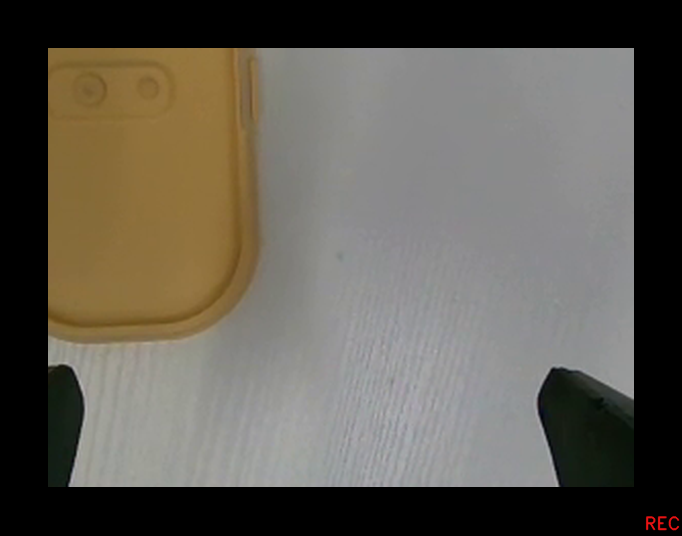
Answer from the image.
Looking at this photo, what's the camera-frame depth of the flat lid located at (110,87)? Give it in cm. 29.4 cm.
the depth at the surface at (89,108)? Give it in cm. 29.4 cm.
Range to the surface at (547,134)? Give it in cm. 31.9 cm.
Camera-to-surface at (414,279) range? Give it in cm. 31.4 cm.
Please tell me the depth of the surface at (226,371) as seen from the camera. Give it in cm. 30.7 cm.
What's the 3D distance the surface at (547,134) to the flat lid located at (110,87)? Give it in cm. 17.0 cm.
